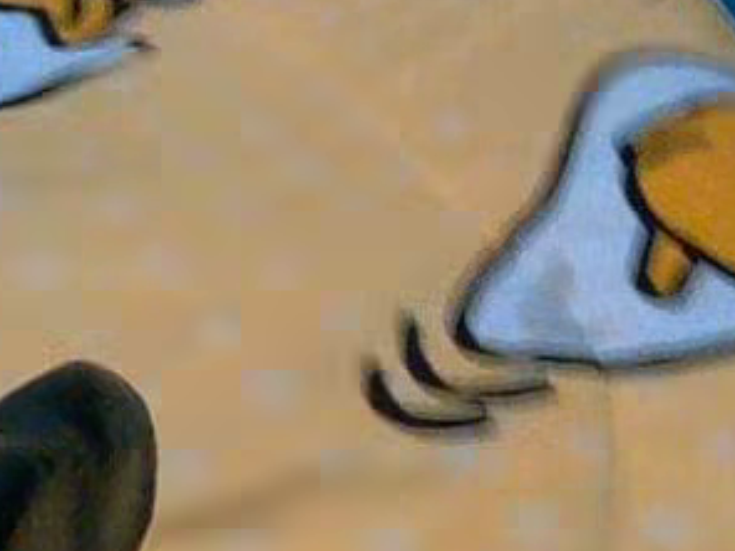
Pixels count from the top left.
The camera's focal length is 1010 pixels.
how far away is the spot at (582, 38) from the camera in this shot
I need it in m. 0.380
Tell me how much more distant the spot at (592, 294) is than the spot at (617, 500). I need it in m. 0.051
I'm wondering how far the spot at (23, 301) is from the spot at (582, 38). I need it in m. 0.233
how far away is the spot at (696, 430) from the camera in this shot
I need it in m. 0.241
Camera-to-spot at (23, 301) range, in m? 0.241
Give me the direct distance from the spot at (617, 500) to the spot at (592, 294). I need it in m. 0.068
